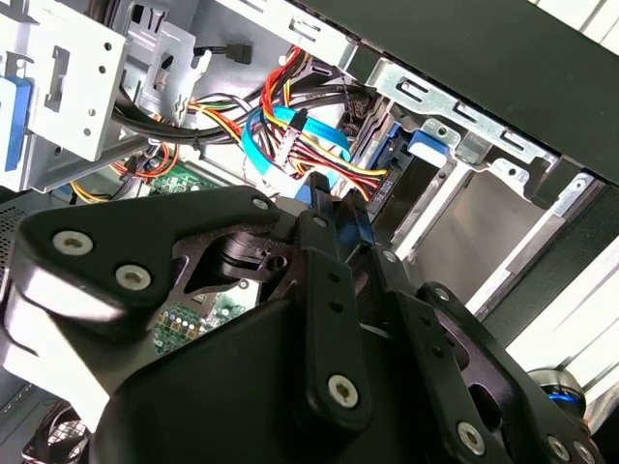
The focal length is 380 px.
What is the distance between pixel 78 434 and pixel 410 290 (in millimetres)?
369

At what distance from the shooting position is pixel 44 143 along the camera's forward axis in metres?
0.20

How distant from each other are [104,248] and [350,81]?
21.8cm

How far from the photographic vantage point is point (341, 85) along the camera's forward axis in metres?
0.25

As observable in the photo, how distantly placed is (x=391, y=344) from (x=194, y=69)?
9.39 inches

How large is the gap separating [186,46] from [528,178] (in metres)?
0.22

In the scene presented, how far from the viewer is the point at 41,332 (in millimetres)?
68

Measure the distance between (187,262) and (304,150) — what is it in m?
0.09

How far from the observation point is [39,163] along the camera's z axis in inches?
7.90

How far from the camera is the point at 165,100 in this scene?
0.27 meters

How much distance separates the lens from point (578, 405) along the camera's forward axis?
1.242 ft

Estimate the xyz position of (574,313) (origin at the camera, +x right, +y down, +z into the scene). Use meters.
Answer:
(0.260, 0.082, 0.370)

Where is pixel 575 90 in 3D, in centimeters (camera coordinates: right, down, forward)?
(9.7, -5.1, 13.8)

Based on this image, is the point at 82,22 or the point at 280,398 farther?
the point at 82,22

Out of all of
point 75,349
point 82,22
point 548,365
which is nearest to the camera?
point 75,349

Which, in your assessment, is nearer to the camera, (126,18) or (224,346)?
(224,346)

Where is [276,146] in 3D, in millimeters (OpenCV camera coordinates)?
(-15, -38, 173)

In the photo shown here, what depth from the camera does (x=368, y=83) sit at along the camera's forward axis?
0.495 feet

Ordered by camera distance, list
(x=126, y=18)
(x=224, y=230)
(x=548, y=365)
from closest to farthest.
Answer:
1. (x=224, y=230)
2. (x=126, y=18)
3. (x=548, y=365)

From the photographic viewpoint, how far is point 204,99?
315 mm

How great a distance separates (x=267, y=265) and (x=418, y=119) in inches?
3.86

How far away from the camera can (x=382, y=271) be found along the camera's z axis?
0.390ft

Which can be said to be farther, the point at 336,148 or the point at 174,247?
the point at 336,148
